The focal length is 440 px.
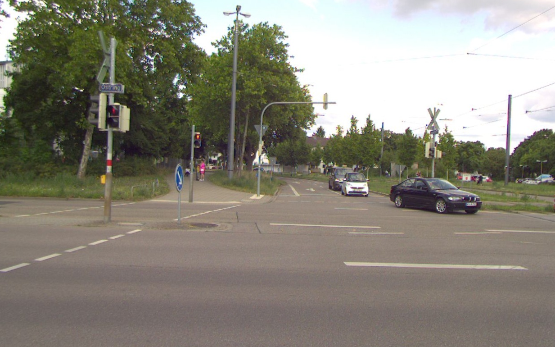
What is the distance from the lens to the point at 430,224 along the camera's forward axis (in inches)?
490

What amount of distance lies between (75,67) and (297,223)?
549 inches

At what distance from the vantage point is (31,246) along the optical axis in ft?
23.7

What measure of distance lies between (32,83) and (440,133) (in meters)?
39.2

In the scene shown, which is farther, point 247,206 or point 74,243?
point 247,206

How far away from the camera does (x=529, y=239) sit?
9.98m

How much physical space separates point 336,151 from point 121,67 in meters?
38.0

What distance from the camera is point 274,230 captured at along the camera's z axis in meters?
9.98

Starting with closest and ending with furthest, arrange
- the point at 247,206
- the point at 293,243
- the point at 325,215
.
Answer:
the point at 293,243 < the point at 325,215 < the point at 247,206

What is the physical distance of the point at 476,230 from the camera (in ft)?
37.8

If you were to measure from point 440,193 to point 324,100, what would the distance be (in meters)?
9.73

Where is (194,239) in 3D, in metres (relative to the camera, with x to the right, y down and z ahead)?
(-1.61, 1.23, 8.48)

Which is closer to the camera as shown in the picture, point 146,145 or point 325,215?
point 325,215

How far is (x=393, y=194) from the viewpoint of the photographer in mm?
20940

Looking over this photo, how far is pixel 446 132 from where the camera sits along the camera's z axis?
48469mm

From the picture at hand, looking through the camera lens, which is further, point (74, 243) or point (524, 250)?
point (524, 250)

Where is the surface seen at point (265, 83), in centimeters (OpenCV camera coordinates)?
(-101, -721, 3667)

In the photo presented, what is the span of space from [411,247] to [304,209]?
7.51m

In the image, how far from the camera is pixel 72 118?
2819 cm

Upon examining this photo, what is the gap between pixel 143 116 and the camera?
42.8 metres

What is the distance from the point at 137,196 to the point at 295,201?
7021mm

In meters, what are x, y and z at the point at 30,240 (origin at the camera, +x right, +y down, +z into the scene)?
(-4.36, 1.14, 7.68)

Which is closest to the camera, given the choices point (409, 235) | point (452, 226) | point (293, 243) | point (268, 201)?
point (293, 243)
